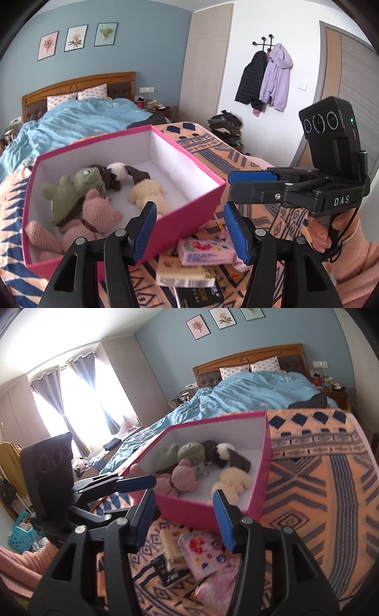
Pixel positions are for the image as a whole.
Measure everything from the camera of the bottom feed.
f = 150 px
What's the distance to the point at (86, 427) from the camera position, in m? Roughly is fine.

Approx. 2.1 m

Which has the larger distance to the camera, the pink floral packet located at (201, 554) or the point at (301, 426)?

The point at (301, 426)

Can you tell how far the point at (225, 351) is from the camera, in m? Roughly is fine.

Approx. 1.7 m

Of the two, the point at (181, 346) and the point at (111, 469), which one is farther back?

The point at (181, 346)

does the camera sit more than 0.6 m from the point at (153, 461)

No

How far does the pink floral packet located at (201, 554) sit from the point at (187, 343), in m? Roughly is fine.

Approx. 2.7 m

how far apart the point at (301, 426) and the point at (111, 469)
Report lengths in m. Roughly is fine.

Approx. 1.2 m

